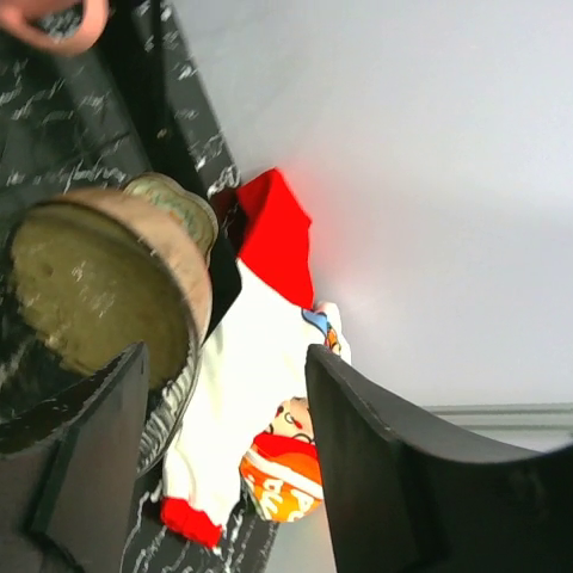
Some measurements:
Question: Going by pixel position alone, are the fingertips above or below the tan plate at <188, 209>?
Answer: below

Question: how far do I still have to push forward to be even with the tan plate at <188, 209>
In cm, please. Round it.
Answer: 20

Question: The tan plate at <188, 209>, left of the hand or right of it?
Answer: left

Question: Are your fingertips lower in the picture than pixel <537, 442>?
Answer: no

